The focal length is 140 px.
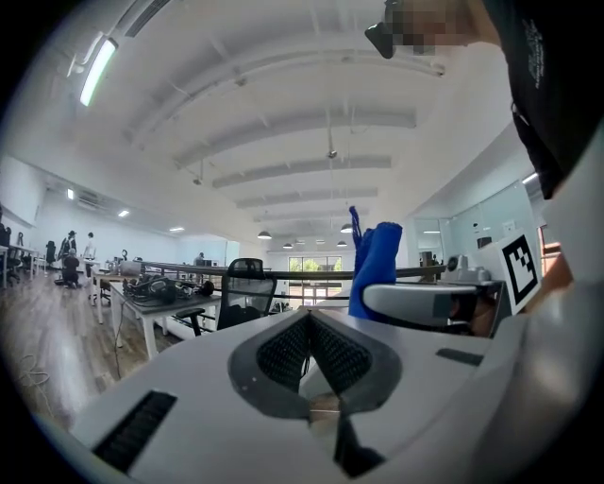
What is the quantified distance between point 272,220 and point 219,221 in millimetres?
2280

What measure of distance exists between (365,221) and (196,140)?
21.969 ft

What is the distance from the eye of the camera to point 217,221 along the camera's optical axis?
4683mm

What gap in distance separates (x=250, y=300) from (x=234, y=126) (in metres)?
3.066

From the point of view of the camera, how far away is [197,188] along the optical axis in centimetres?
362.5

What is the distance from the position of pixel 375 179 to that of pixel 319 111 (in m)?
2.721

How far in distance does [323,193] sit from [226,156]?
3220mm

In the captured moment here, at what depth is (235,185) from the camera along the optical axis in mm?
4153

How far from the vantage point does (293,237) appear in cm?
672.1

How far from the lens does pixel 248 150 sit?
291.3 centimetres

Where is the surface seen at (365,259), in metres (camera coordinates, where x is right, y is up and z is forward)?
(0.060, -0.018, 0.134)

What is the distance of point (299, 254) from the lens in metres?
6.635

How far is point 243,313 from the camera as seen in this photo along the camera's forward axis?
40.54 inches

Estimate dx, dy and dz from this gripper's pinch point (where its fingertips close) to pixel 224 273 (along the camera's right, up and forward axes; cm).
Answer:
(-76.0, -24.9, 109.6)

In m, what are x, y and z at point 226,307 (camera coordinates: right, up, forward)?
(-0.652, -0.555, 1.041)

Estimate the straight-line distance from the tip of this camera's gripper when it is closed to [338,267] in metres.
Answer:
6.526

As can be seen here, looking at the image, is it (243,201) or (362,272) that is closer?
(362,272)

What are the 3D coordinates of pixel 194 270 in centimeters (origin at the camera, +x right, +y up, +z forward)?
(-137.2, -36.9, 150.0)

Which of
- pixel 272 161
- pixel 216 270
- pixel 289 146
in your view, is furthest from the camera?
pixel 272 161

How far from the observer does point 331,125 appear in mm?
2164

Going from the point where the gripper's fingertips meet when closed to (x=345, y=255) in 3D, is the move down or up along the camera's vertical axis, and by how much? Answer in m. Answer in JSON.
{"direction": "down", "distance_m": 0.616}

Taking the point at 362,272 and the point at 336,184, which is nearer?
the point at 362,272

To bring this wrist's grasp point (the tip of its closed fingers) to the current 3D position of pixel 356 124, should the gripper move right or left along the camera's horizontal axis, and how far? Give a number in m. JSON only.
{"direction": "right", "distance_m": 0.920}

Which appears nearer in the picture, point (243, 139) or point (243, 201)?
point (243, 139)

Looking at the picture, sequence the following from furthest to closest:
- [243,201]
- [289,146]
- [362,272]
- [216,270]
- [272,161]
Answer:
[243,201]
[272,161]
[289,146]
[216,270]
[362,272]

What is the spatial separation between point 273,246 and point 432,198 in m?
6.221

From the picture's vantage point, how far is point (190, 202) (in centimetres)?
394.2
